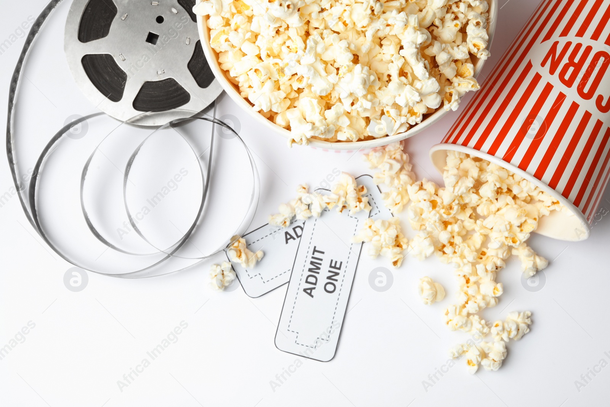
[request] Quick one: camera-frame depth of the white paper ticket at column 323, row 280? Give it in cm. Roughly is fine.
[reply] roughly 50 cm
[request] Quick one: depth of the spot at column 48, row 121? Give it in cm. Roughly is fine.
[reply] roughly 51 cm
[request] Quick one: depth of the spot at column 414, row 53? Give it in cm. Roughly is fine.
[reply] roughly 39 cm
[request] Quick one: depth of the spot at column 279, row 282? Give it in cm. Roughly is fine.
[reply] roughly 50 cm
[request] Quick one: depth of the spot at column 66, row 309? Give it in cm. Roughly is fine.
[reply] roughly 51 cm
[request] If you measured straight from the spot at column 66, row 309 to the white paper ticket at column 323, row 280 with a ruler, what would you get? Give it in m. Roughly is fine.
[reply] roughly 0.20 m
